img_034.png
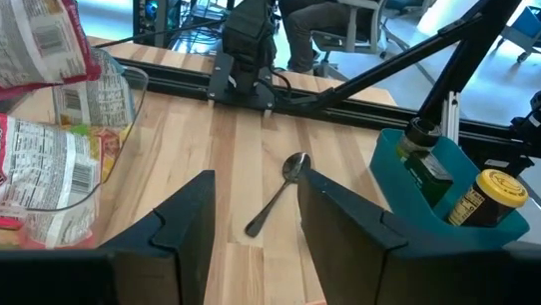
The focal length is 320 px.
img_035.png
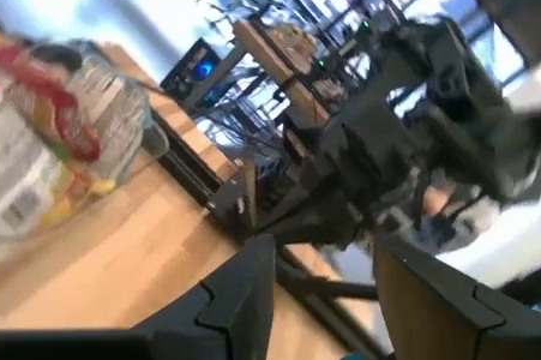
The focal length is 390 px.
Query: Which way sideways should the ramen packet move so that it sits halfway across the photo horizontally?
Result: right
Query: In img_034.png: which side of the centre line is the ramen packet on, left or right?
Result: left
